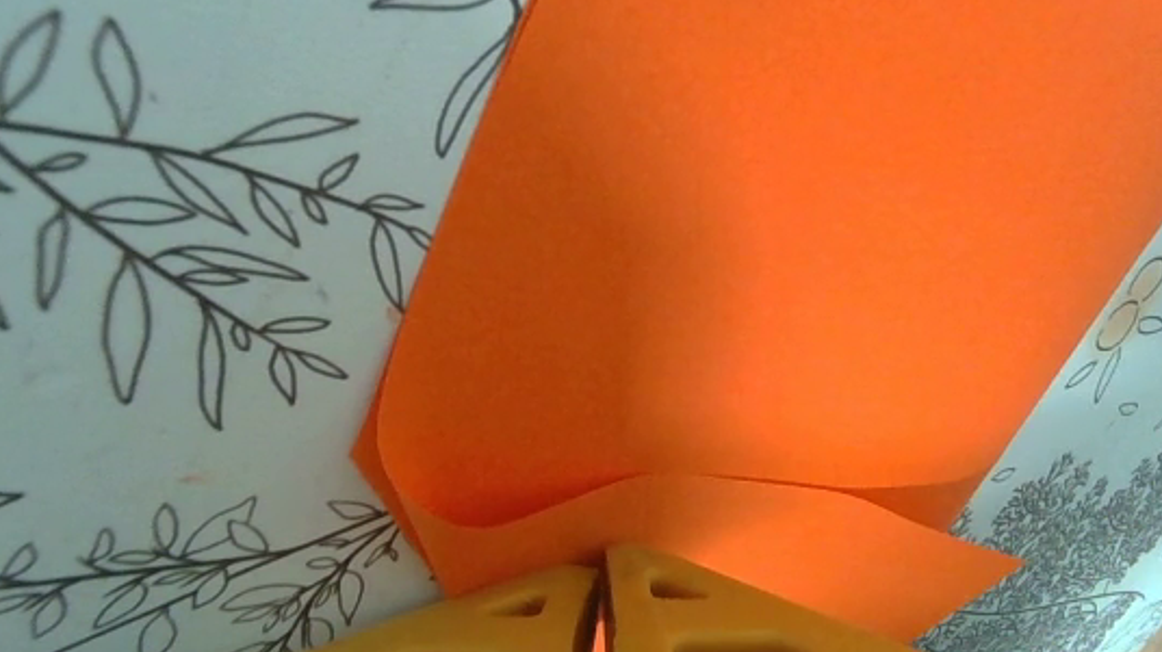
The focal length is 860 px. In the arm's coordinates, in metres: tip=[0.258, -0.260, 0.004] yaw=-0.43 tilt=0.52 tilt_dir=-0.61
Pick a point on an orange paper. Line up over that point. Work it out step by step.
Orange paper: pixel (889, 40)
Going straight down, the gripper lands at: (591, 590)
Offset right in the image ≈ 0.031 m
Offset up in the image ≈ 0.056 m
Image right, in the arm's axes = (cos(yaw), sin(yaw)) = (cos(-0.43), sin(-0.43)) = (0.909, -0.417)
Image up, in the arm's axes = (-sin(yaw), cos(yaw)) = (0.417, 0.909)
Move = offset right · image right + offset up · image up = 0.031 · (0.909, -0.417) + 0.056 · (0.417, 0.909) = (0.052, 0.038) m
Target = tip + move = (0.258, -0.260) + (0.052, 0.038) = (0.310, -0.222) m
Distance to move = √(0.052² + 0.038²) = 0.064 m
Lined up before the move (within 0.02 m)? 0.064 ≥ 0.02, so no
